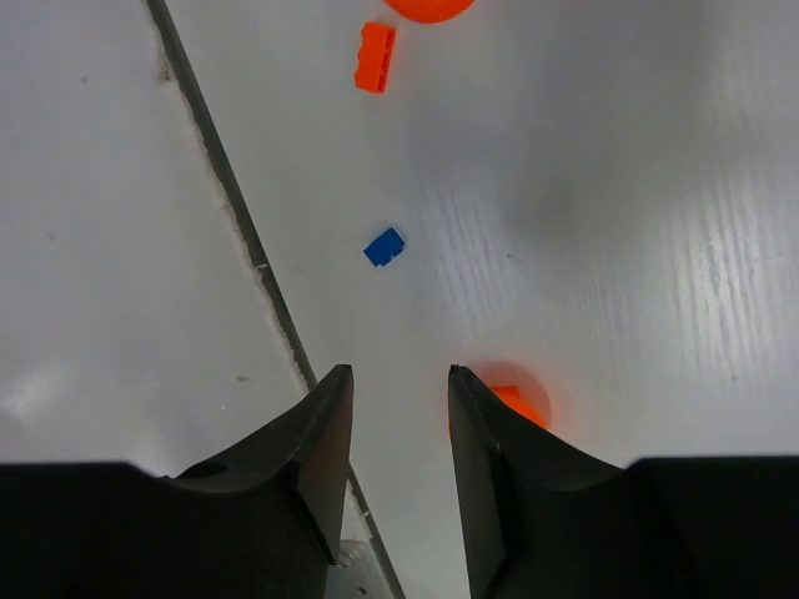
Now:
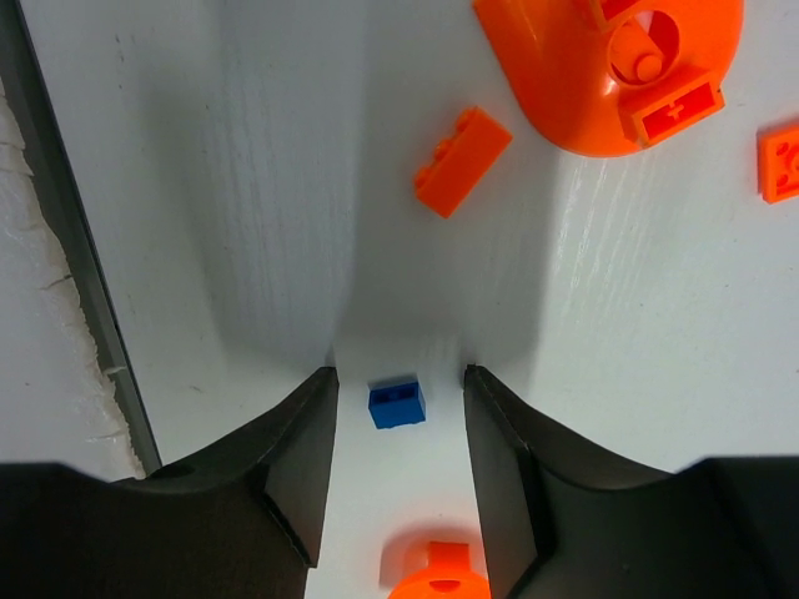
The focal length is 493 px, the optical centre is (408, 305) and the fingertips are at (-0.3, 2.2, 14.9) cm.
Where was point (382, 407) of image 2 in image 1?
[374, 249]
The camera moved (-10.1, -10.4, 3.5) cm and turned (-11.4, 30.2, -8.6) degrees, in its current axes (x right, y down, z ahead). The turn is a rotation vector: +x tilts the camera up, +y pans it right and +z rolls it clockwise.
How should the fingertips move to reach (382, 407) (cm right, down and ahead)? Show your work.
In image 1: (374, 249)
Lens distortion: small
With the camera's turn undone = (374, 249) rotated by (11.4, -30.2, 8.6) degrees = (85, 92)
Parallax in y = 92 - 407 = -315 px
Pixels from centre = 92 - 305 = -213 px
Depth = (focal length * move down - pixels from centre * move ahead) / parallax = (493 * (-10.4) - (-213) * 3.5) / (-315) = (-5127.2 - (-745.5)) / (-315) = -4381.7 / (-315) = 13.9 cm
Right of the camera = (x - centre x) * depth / focal length = (382 - 408) * 13.9 / 493 = -0.7 cm
Down from the camera = (y - centre y) * depth / focal length = (407 - 305) * 13.9 / 493 = 2.9 cm
From the fingertips = (right, down, depth) - fingertips = (-0.7, 2.9, 13.9) - (-0.3, 2.2, 14.9) = (-0.4, 0.7, -1.0) cm
Would closing now pinch that exact spot? yes
